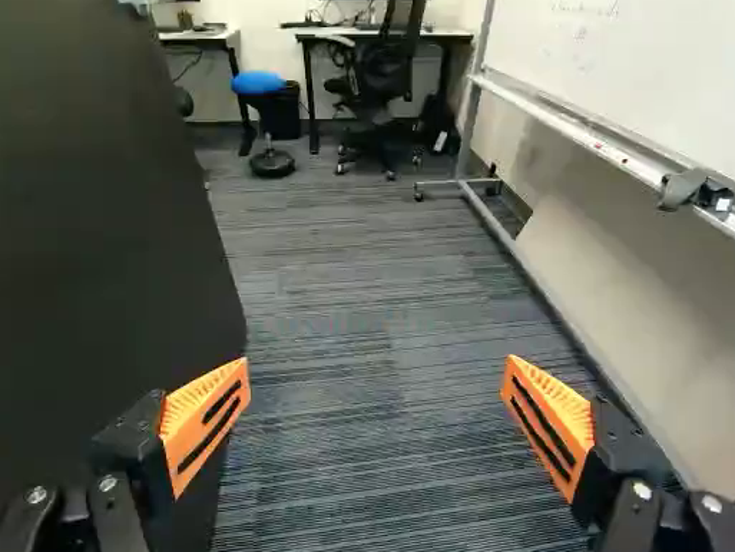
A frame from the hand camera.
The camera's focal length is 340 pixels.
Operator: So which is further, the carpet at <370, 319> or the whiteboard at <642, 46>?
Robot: The carpet.
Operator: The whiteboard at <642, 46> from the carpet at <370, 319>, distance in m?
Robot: 1.127 m.
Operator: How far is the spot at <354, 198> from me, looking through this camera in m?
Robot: 2.171 m.
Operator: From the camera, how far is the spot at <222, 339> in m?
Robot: 0.995 m.
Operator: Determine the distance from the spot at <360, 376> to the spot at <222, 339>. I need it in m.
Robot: 0.458 m.
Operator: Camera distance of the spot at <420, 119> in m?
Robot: 3.068 m.
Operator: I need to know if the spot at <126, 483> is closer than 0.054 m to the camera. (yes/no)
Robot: No.
